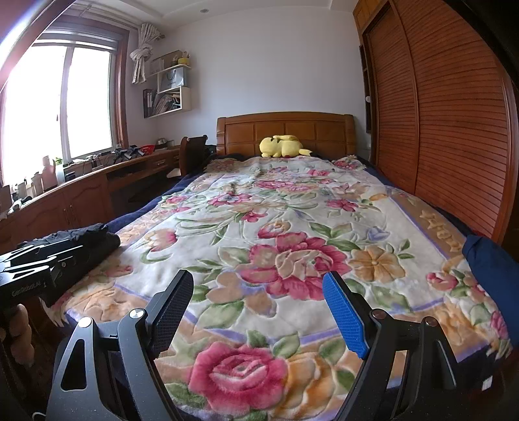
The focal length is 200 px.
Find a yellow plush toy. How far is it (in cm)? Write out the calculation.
Pixel: (276, 146)
Edge pixels: (259, 147), (302, 145)
Apparent size = sqrt((302 - 259)^2 + (147 - 145)^2) = 43 px
Actual size: about 37.3 cm
Distance = focal length * actual size / apparent size = 200 * 37.3 / 43 = 173.5 cm
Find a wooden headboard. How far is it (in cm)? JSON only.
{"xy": [328, 135], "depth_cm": 175.1}
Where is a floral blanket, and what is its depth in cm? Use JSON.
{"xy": [258, 230], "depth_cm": 62.6}
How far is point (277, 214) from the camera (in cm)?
71.7
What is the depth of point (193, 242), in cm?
57.5
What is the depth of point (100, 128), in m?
1.324
